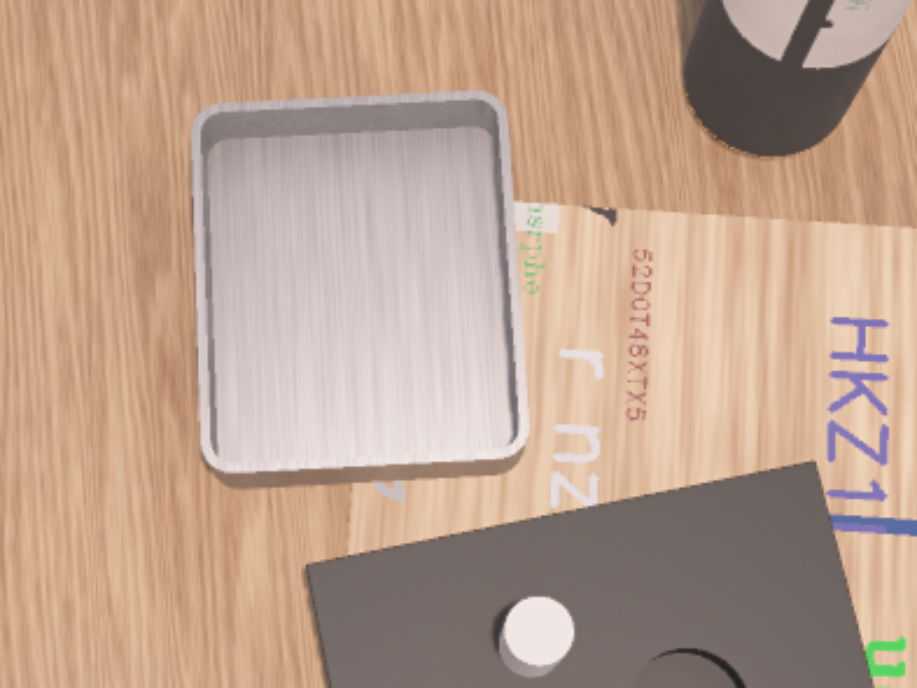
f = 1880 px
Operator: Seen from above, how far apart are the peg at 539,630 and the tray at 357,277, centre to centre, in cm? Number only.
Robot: 11.9
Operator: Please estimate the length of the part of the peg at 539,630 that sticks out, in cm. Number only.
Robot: 3.4
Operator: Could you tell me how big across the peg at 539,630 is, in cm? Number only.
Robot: 1.8
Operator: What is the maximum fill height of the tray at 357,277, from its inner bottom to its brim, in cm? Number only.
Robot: 2.2
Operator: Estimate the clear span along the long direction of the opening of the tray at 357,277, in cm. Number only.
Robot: 10.8
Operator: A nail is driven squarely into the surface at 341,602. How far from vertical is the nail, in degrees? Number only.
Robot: 0
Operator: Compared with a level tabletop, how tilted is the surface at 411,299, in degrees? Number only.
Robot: 0
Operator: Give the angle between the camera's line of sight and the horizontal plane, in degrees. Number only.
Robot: 75
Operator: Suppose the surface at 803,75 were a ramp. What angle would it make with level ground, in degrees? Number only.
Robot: 90
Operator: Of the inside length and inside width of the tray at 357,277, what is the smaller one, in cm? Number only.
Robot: 8.9
